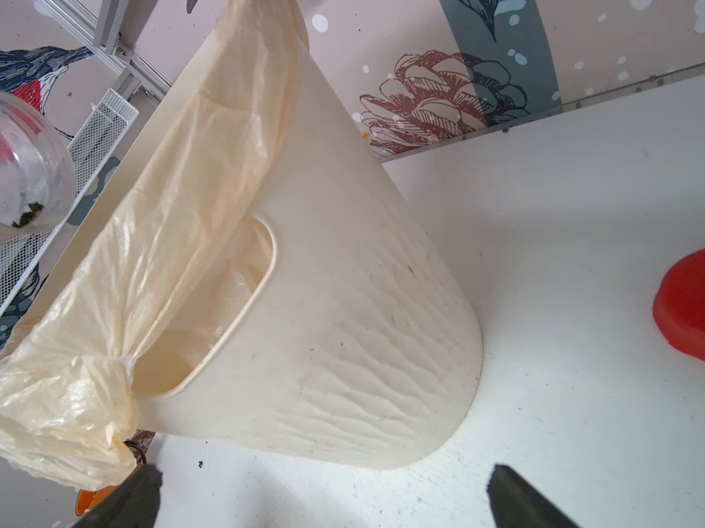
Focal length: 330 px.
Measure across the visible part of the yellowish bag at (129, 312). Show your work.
Actual size: about 21.1 cm
Edge pixels: (27, 471), (296, 56)
Apparent size = sqrt((296 - 27)^2 + (471 - 56)^2) = 495 px
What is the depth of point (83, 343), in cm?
11.7
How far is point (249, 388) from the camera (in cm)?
16.2
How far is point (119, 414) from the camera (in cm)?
13.5
